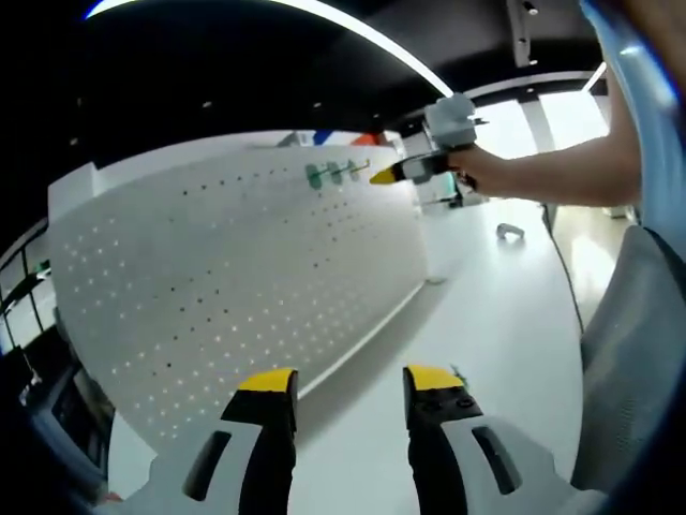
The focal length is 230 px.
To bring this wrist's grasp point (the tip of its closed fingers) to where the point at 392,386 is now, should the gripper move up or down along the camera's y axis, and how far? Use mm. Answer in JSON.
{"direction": "down", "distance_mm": 126}

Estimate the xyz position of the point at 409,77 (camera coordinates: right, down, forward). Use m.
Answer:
(1.045, -3.076, 2.757)

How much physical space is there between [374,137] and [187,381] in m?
5.119

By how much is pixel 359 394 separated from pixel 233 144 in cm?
315.0

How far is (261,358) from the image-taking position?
277 millimetres

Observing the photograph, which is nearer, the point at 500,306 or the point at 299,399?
the point at 299,399

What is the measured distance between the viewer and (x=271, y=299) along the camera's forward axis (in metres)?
0.297

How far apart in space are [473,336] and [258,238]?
362 mm

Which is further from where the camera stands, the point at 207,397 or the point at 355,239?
the point at 355,239

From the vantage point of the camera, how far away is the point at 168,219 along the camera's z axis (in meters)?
0.203

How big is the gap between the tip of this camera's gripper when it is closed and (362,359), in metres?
0.274

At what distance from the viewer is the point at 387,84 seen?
2798mm

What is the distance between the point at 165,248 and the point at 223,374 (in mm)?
172

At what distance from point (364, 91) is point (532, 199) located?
3691 mm

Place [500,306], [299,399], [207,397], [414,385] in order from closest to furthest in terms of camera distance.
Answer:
[414,385]
[207,397]
[299,399]
[500,306]

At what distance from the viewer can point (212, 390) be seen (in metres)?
0.223

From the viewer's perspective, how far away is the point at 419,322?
425 millimetres

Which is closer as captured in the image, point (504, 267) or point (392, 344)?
point (392, 344)

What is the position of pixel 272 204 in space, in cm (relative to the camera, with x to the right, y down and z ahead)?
(-10.5, -8.3, 30.3)

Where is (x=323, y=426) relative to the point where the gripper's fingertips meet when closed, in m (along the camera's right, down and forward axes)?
(-0.029, 0.166, 0.121)

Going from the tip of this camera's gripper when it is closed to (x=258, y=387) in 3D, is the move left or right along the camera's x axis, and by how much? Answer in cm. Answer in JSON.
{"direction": "left", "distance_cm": 3.8}

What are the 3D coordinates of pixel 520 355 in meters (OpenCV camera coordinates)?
(0.244, 0.131, 0.233)

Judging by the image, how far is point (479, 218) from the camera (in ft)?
3.798

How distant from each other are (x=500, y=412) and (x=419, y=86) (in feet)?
15.046

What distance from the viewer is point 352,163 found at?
420 millimetres

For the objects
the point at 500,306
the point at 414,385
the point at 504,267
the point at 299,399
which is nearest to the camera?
the point at 414,385

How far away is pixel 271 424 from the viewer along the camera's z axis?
6.3 centimetres
